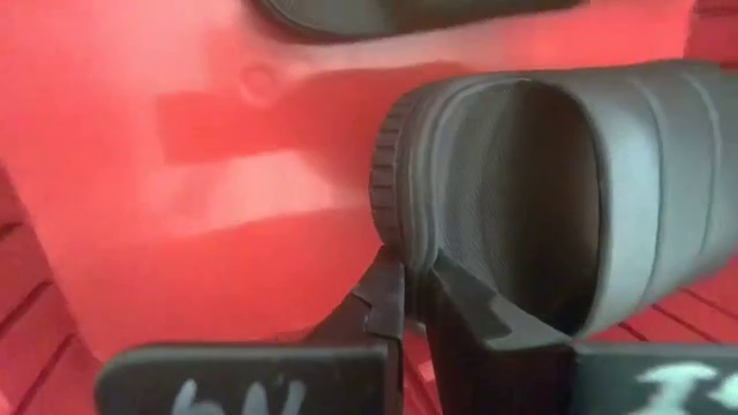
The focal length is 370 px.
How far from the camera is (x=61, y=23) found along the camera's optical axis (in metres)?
0.152

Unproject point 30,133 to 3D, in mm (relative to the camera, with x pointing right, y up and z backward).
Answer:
(-146, 32, -160)

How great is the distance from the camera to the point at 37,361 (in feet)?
0.512

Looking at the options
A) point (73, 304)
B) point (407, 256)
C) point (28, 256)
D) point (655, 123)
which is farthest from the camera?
point (73, 304)

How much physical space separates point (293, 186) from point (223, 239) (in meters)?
0.048

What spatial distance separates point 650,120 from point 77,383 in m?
0.262

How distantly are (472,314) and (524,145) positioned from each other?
9.1 cm

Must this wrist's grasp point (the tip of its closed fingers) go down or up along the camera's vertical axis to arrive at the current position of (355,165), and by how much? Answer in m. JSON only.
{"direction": "up", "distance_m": 0.042}

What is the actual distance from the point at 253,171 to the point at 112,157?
6.4cm

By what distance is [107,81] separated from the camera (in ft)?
0.536

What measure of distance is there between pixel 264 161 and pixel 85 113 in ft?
0.263

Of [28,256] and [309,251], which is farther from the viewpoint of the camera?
[309,251]

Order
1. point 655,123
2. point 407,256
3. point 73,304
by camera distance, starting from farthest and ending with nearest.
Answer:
point 73,304, point 655,123, point 407,256

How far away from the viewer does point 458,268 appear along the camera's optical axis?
0.293ft

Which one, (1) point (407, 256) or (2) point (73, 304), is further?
(2) point (73, 304)

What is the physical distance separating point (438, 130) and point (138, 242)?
6.50 inches

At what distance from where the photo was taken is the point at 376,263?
9.2cm

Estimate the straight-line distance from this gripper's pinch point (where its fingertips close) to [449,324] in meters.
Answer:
0.045

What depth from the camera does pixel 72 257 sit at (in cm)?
18.0

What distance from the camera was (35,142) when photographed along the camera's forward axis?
161 millimetres

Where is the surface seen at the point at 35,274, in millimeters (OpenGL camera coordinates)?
(-150, -31, -167)

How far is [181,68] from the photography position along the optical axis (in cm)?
17.2

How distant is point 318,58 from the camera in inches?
7.46

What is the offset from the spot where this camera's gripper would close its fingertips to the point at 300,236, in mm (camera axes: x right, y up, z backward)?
(-50, 1, -108)

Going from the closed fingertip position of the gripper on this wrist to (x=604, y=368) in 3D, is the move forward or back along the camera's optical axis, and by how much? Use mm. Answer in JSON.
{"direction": "back", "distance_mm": 75}

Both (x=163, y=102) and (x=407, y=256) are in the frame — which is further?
(x=163, y=102)

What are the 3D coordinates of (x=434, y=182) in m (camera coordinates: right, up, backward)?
(0.018, 0.007, -0.105)
